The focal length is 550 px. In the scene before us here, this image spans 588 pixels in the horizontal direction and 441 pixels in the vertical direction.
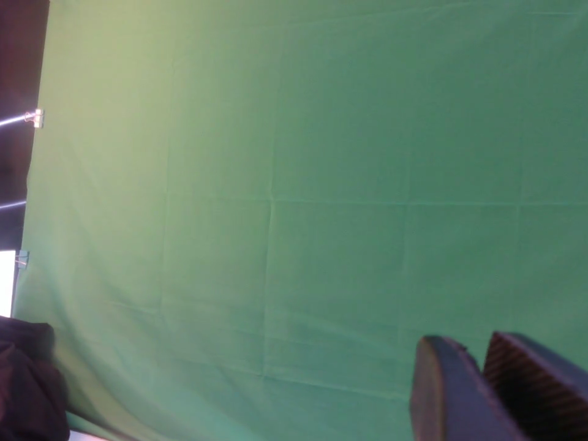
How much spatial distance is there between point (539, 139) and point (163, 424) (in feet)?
2.146

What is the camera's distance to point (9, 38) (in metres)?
0.961

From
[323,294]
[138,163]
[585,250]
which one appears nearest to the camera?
[585,250]

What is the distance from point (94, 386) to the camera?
904mm

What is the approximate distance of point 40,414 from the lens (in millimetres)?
815

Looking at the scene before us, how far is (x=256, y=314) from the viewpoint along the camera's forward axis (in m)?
0.773

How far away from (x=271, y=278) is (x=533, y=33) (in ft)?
1.419

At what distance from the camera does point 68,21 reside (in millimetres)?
949

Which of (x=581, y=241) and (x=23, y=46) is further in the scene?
(x=23, y=46)

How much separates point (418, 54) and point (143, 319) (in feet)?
1.820

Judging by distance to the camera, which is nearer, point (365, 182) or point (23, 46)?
point (365, 182)

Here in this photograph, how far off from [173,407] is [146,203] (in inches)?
12.44

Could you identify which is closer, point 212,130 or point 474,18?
point 474,18

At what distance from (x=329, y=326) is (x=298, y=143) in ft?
0.809

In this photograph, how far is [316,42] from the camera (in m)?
0.747

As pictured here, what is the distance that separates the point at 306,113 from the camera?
749 millimetres

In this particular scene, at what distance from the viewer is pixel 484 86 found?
0.655 m

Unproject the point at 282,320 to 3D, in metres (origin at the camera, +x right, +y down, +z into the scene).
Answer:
(-0.016, 0.137, 0.757)

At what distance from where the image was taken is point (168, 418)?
83.5 centimetres

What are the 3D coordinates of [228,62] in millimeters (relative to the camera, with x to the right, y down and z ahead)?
(-94, -229, 805)

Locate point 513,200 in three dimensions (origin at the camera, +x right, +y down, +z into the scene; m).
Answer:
(0.245, -0.022, 0.636)

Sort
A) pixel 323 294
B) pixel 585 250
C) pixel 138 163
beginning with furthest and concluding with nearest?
pixel 138 163, pixel 323 294, pixel 585 250
